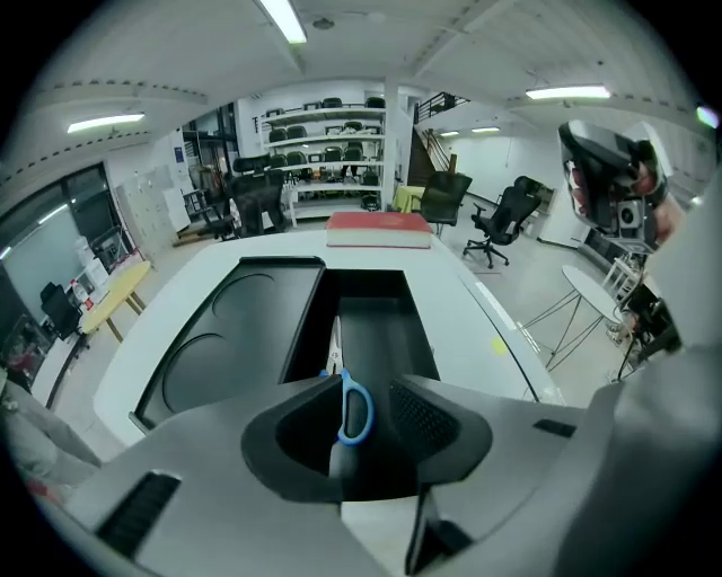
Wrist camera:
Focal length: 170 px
nearer item, the spot at pixel [222, 192] vs the spot at pixel [514, 314] ... The spot at pixel [514, 314].
scissors pixel ... [355, 409]
